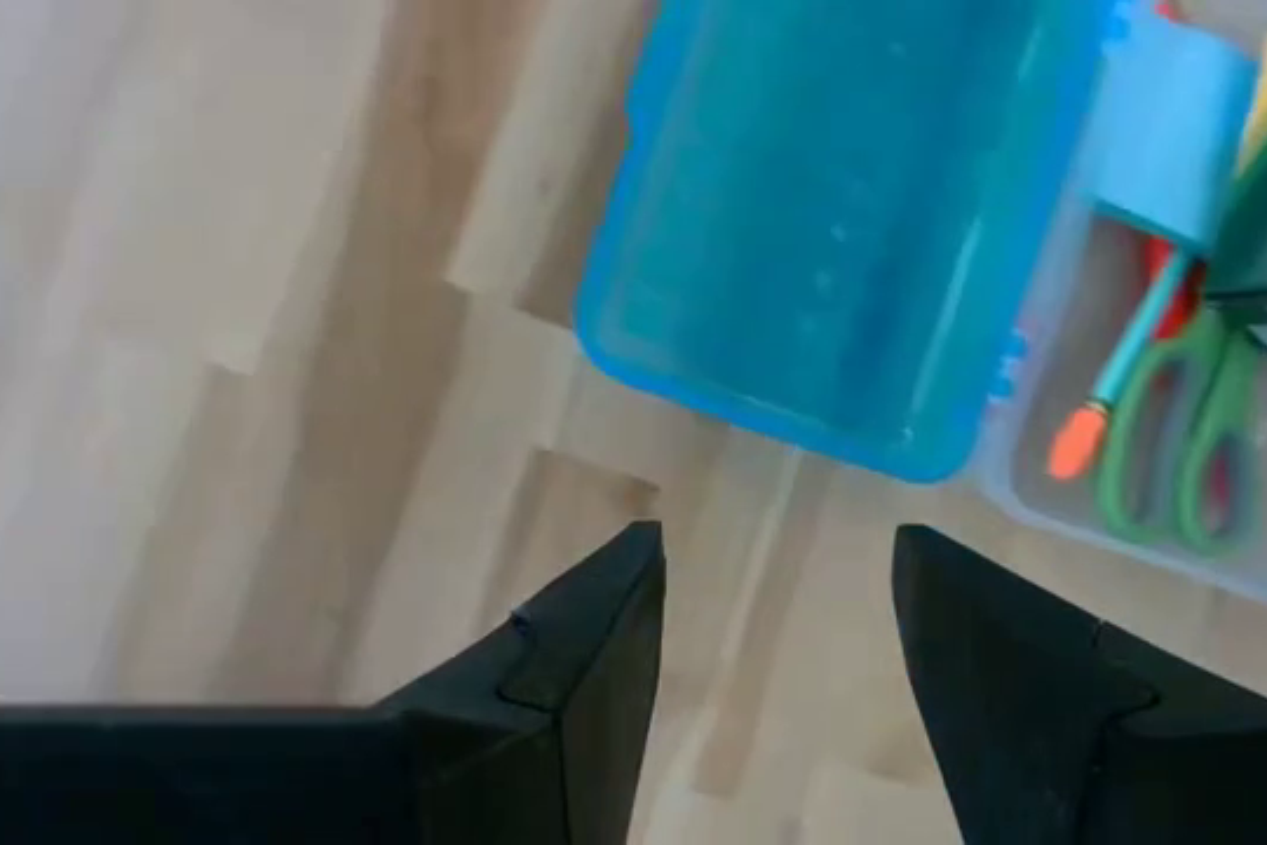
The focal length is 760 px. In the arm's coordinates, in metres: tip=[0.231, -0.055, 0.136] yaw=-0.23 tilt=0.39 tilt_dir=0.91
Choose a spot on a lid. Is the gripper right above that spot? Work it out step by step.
Lid: at (836, 235)
Where the gripper would land: (678, 485)
Gap right in the image ≈ 0.056 m
Gap up in the image ≈ 0.089 m
Image right, in the arm's axes = (cos(yaw), sin(yaw)) = (cos(-0.23), sin(-0.23)) = (0.974, -0.228)
Image up, in the arm's axes = (-sin(yaw), cos(yaw)) = (0.228, 0.974)
Move = gap right · image right + gap up · image up = 0.056 · (0.974, -0.228) + 0.089 · (0.228, 0.974) = (0.075, 0.074) m
Target = tip + move = (0.231, -0.055) + (0.075, 0.074) = (0.306, 0.019) m
Distance to move = √(0.075² + 0.074²) = 0.105 m
Lined up (within 0.02 m)? 0.105 ≥ 0.02, so no
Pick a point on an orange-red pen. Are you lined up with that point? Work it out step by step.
Orange-red pen: at (1115, 374)
Where the gripper would land: (678, 485)
Gap right in the image ≈ 0.164 m
Gap up in the image ≈ 0.040 m
Image right, in the arm's axes = (cos(yaw), sin(yaw)) = (cos(-0.23), sin(-0.23)) = (0.974, -0.228)
Image up, in the arm's axes = (-sin(yaw), cos(yaw)) = (0.228, 0.974)
Move = gap right · image right + gap up · image up = 0.164 · (0.974, -0.228) + 0.040 · (0.228, 0.974) = (0.169, 0.002) m
Target = tip + move = (0.231, -0.055) + (0.169, 0.002) = (0.400, -0.053) m
Distance to move = √(0.169² + 0.002²) = 0.169 m
Lined up (within 0.02 m)? 0.169 ≥ 0.02, so no
